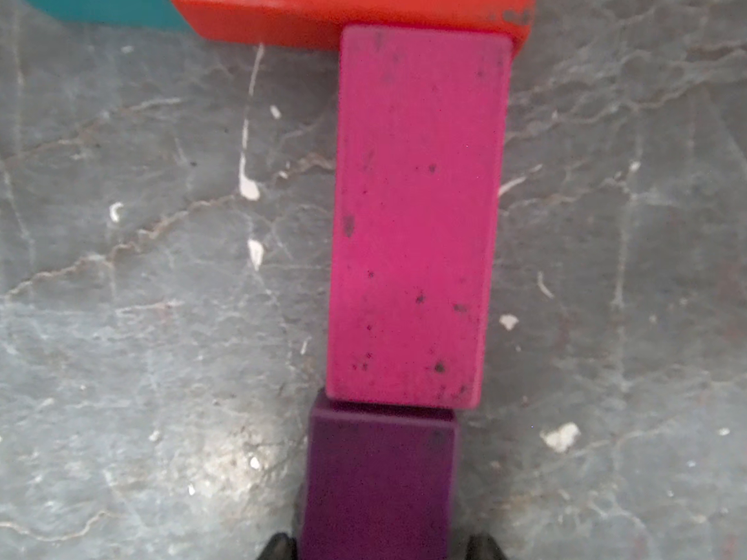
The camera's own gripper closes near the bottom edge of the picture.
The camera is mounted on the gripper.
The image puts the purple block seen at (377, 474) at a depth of 8.0 centimetres.
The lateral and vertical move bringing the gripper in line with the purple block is 0.3 centimetres to the left and 2.6 centimetres up.
